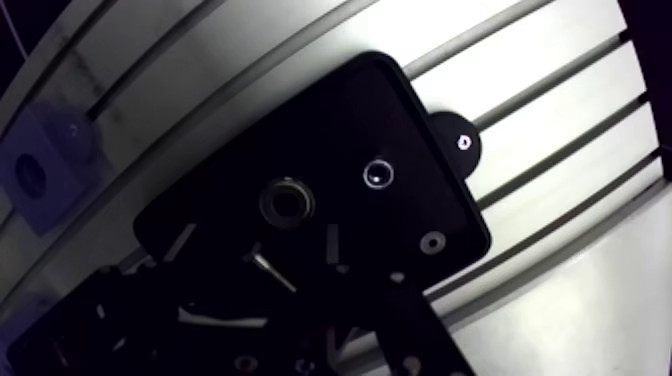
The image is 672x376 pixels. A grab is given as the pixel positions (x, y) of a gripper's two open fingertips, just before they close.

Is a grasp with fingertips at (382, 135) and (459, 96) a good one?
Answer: Yes

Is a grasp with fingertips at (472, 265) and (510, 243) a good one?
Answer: No

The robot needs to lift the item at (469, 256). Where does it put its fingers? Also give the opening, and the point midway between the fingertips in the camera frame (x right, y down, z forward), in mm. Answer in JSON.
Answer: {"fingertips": [[421, 169], [466, 147]], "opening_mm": 30, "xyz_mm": [67, -24, 221]}

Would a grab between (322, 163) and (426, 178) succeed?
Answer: Yes

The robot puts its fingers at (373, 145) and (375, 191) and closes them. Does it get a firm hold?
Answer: Yes

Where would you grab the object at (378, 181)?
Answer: [[344, 169], [407, 168]]

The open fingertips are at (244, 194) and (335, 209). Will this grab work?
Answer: Yes

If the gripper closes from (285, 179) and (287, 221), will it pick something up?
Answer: No

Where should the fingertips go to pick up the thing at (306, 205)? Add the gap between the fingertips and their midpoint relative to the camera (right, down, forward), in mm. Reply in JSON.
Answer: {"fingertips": [[246, 185], [332, 215]], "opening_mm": 56, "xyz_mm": [-26, 1, 236]}

